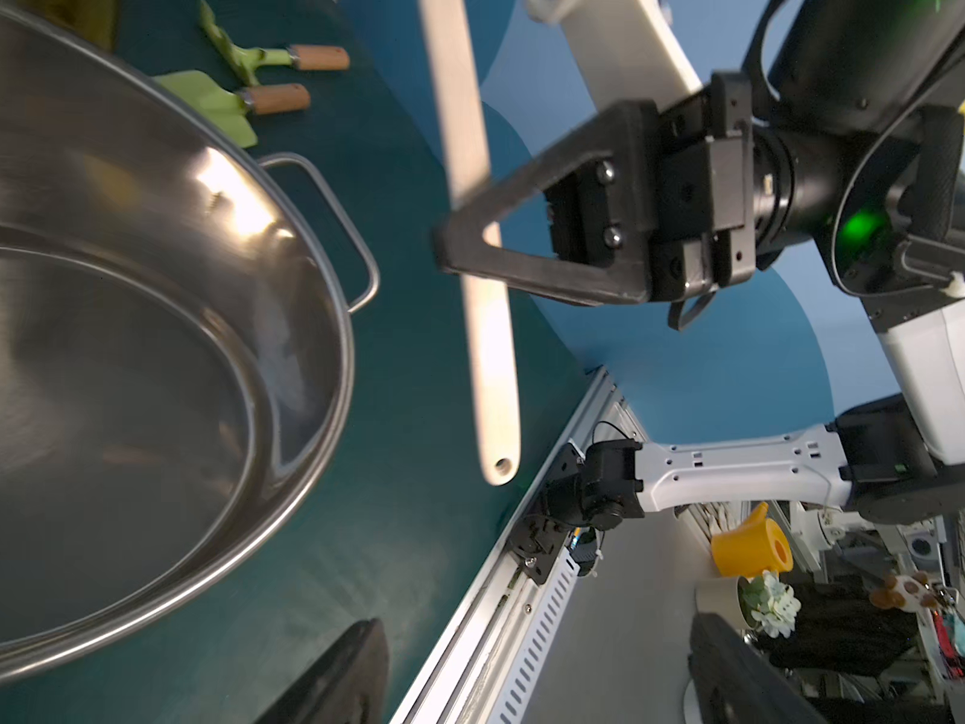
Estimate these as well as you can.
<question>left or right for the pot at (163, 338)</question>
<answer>The lateral correction needed for the pot at (163, 338) is to the left.</answer>
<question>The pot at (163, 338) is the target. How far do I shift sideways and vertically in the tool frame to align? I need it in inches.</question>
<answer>The alignment correction needed for the pot at (163, 338) in the tool frame is 11.3 in left and 0.9 in down.</answer>
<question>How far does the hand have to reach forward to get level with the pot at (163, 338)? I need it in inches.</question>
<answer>The approach-axis offset between the TCP and the pot at (163, 338) is 8.8 in.</answer>
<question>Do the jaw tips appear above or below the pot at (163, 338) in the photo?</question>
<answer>In the photo, the jaw tips are below the pot at (163, 338).</answer>
